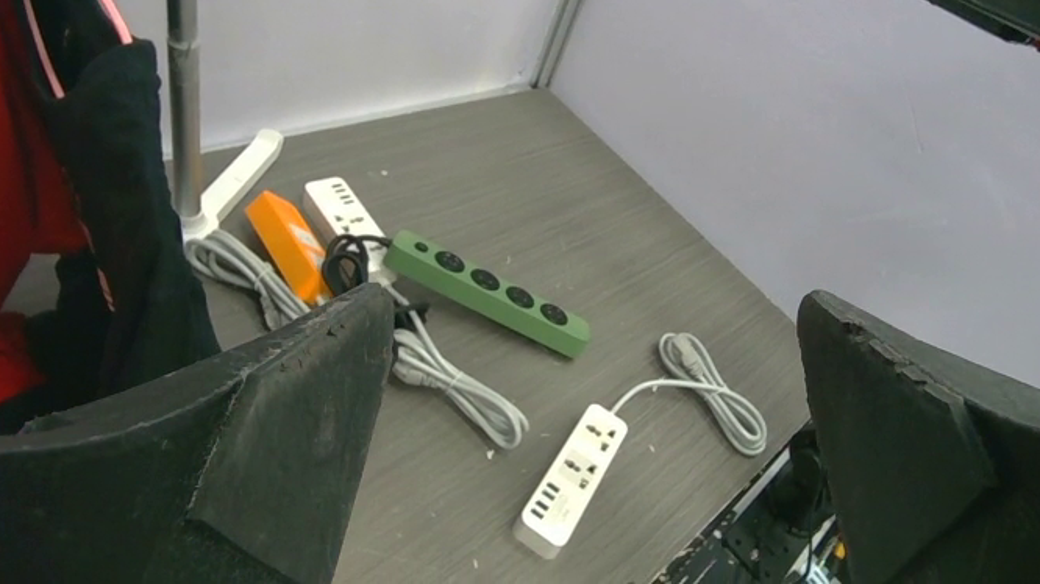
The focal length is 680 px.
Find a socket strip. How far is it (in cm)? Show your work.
Location: (417, 259)
Opposite edges: (391, 246), (585, 341)
Size in the image = sqrt((585 - 391)^2 + (341 - 246)^2) = 216 px
Physical size: about 24.2 cm
Distance = focal length * physical size / size in the image = 680 * 24.2 / 216 = 76.2 cm
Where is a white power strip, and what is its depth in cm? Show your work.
Location: (564, 491)
Opposite edges: (549, 468), (594, 494)
Size in the image = sqrt((594 - 549)^2 + (494 - 468)^2) = 52 px
Physical size: about 5.0 cm
Distance = focal length * physical size / size in the image = 680 * 5.0 / 52 = 65.4 cm
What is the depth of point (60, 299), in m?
0.582
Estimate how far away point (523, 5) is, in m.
1.077
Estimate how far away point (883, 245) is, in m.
0.915
